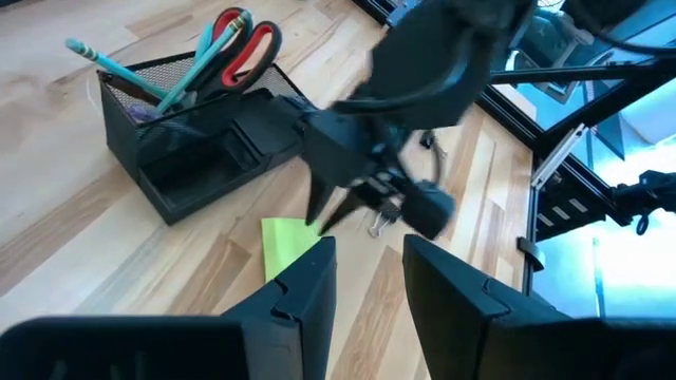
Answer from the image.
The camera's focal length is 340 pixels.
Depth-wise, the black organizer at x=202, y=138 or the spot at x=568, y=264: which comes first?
Closer: the black organizer at x=202, y=138
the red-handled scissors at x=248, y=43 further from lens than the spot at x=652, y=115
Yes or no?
No
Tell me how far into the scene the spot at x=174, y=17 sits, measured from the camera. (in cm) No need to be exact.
Approximately 45cm.
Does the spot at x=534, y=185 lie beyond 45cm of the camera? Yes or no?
Yes
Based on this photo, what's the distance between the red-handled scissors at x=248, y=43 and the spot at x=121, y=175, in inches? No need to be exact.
That's roughly 7in.
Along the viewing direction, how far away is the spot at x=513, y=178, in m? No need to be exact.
Close to 0.66m.
